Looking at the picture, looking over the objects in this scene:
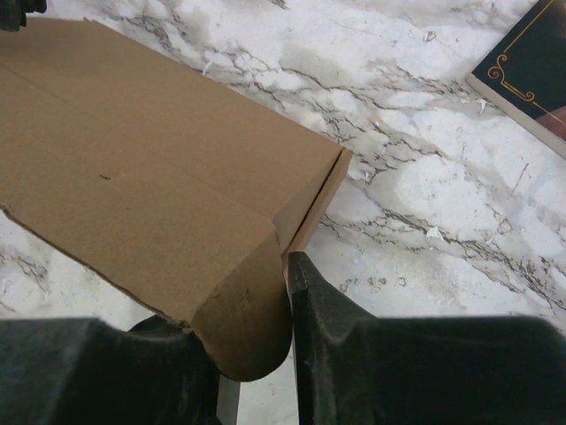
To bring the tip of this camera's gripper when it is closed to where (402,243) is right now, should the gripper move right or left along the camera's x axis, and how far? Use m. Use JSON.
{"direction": "right", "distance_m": 0.082}

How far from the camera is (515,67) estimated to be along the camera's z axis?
21.6cm

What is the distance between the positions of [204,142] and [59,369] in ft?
0.40

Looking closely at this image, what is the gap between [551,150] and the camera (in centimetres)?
21.7

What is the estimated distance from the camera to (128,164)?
11.3 centimetres

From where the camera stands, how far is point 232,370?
0.311ft

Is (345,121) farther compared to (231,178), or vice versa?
(345,121)

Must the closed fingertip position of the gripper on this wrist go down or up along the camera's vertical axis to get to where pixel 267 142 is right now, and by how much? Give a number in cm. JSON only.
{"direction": "up", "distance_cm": 5.1}

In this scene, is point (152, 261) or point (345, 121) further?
point (345, 121)

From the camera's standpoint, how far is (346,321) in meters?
0.07

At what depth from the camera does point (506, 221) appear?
0.710 ft

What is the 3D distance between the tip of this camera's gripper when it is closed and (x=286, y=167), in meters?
0.04

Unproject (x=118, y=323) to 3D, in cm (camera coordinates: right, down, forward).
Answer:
(-11.5, 7.6, 24.0)

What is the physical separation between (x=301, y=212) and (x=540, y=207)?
162mm

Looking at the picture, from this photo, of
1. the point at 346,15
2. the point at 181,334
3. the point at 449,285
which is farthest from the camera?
the point at 346,15

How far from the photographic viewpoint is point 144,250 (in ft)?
0.29

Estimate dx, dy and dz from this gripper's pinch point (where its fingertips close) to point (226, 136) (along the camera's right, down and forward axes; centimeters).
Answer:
(-1.9, -5.2, 0.5)

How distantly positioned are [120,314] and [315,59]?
0.734 ft

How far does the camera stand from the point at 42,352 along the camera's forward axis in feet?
0.10

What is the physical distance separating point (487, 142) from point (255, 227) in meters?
0.19

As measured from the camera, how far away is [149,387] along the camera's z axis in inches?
1.83

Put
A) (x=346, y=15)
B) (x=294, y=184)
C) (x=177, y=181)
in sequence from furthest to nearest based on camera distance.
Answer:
(x=346, y=15) → (x=294, y=184) → (x=177, y=181)

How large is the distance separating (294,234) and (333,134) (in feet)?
0.32

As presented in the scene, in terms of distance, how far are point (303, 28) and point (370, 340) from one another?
0.840ft

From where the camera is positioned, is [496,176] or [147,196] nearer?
[147,196]

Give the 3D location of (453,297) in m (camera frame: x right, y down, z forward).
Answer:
(0.105, 0.052, 0.215)

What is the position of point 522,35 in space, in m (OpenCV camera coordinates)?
(0.151, -0.113, 0.219)
